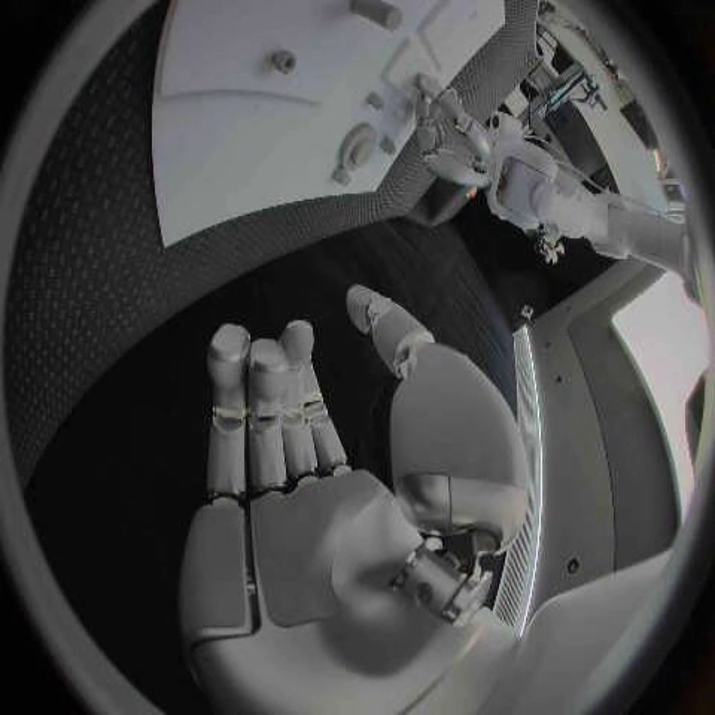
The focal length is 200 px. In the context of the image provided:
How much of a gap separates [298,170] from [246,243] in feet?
0.325

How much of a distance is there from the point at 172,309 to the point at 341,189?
28.5 centimetres

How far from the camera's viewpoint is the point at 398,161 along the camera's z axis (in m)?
0.336

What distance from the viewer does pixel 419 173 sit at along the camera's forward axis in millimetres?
452

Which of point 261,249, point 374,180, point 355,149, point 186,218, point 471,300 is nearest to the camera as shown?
point 186,218

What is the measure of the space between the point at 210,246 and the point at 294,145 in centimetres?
12.6

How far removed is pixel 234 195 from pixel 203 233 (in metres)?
0.045

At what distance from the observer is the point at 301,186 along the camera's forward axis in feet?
0.714

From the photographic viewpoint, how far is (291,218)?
0.257 meters

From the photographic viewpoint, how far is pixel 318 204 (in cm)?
27.9

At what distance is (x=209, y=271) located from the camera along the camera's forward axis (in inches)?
8.01

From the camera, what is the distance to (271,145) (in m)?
0.139

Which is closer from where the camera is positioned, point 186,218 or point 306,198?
point 186,218

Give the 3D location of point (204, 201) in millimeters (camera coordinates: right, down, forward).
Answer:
(-132, -112, 131)

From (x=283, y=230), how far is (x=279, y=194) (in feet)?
0.216

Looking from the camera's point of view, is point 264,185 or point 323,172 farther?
point 323,172

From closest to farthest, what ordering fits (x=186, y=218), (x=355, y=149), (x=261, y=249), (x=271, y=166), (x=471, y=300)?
1. (x=186, y=218)
2. (x=271, y=166)
3. (x=355, y=149)
4. (x=261, y=249)
5. (x=471, y=300)

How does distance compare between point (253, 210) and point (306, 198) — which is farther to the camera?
point (306, 198)

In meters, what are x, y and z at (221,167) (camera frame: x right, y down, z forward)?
(-0.110, -0.128, 0.119)

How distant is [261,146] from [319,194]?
5.27 inches

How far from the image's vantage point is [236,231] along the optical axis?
196 mm

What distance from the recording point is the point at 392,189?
43.3 centimetres

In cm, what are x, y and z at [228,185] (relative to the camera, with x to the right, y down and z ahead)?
(-11.4, -12.8, 14.0)
